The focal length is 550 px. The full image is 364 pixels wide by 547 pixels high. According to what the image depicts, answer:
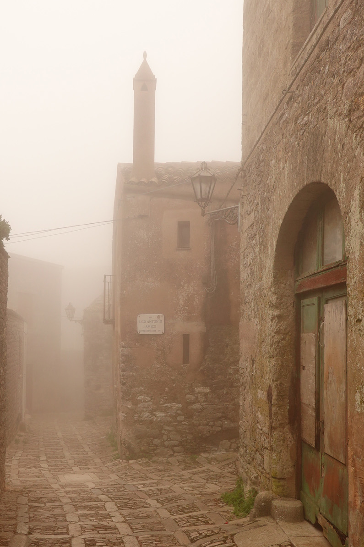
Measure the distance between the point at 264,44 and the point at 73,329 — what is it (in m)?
44.2

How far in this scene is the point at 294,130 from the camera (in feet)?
15.8

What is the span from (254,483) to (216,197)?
6870 millimetres

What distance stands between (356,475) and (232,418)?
7.80 metres

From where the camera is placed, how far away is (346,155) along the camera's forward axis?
11.9 ft

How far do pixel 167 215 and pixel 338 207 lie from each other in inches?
287

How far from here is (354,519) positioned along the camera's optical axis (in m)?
3.23

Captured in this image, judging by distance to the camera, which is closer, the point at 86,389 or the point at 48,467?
the point at 48,467

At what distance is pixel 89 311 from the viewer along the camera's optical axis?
1947cm

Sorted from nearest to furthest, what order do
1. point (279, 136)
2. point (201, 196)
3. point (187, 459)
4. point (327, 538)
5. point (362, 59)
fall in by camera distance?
1. point (362, 59)
2. point (327, 538)
3. point (279, 136)
4. point (201, 196)
5. point (187, 459)

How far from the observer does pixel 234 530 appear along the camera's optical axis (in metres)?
5.06

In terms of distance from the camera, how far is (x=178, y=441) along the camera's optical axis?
10685mm

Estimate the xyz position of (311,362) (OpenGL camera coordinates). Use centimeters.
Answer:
(114, -79, -483)

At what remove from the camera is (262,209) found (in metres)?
5.93

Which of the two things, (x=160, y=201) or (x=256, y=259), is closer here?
(x=256, y=259)

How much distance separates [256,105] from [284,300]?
2.34 metres

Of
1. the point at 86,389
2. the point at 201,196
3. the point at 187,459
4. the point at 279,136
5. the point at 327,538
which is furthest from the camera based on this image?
the point at 86,389

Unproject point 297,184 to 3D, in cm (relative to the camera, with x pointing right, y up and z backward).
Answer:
(94, 72, -464)

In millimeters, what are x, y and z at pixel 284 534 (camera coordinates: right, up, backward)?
(860, -2172, -4422)

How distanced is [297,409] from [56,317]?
24374mm

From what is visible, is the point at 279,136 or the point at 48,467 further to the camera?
the point at 48,467

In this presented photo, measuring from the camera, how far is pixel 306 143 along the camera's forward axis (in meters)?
4.45

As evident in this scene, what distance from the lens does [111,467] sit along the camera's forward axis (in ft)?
32.9
